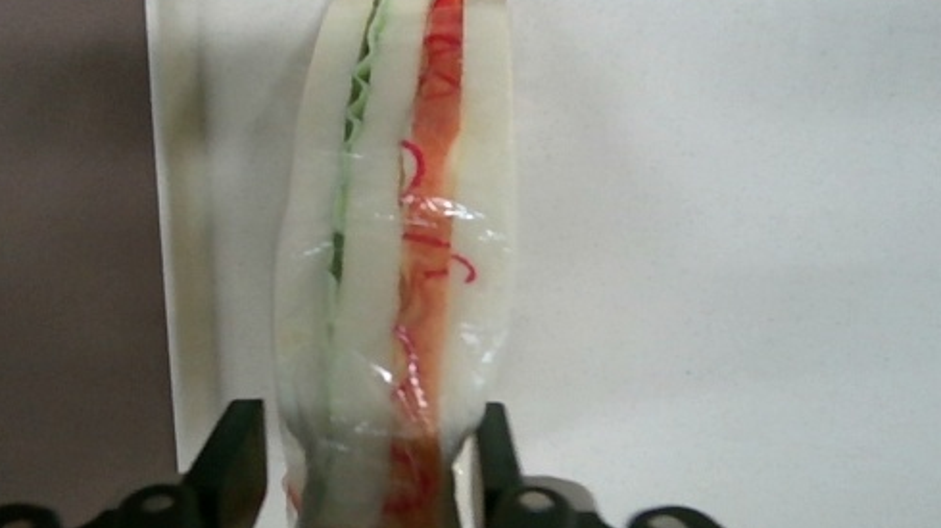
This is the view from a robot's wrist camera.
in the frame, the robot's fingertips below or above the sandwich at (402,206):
below
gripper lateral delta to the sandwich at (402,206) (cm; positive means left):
-0.8
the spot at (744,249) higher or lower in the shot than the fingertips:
higher
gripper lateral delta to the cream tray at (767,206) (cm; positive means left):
-11.7
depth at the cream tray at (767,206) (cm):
22.7
